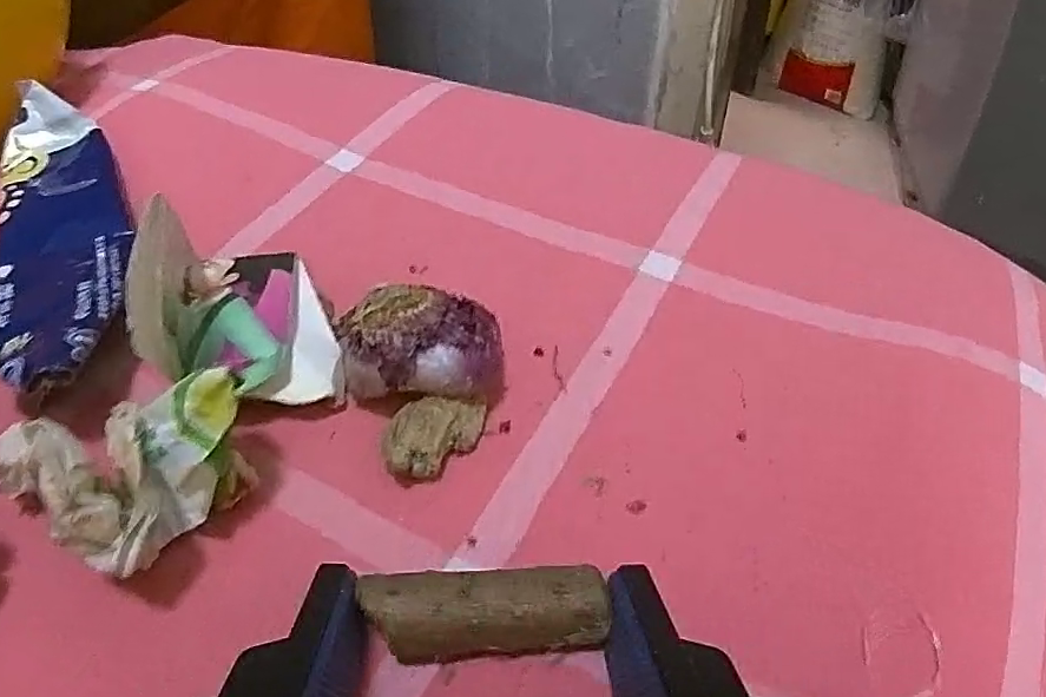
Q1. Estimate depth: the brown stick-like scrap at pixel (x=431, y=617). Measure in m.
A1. The depth is 0.109 m.

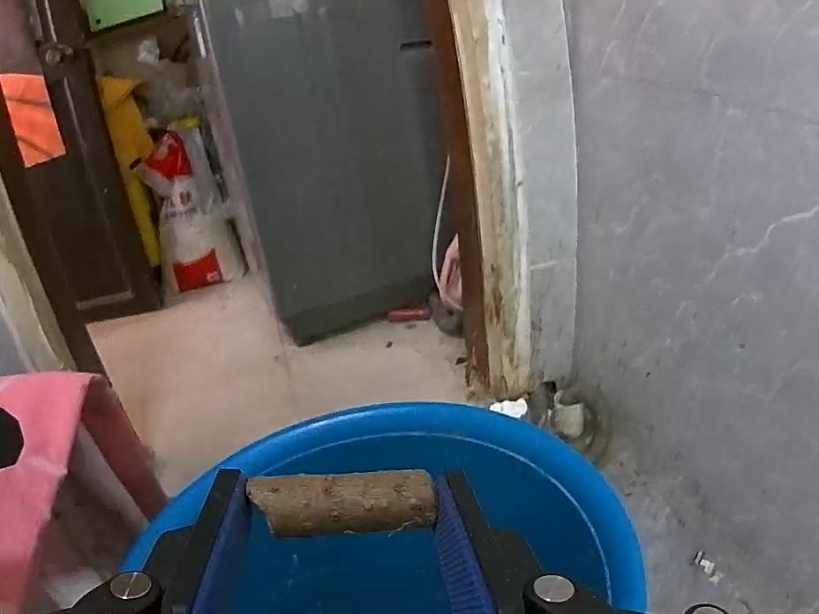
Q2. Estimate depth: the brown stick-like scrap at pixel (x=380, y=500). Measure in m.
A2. The depth is 0.110 m.

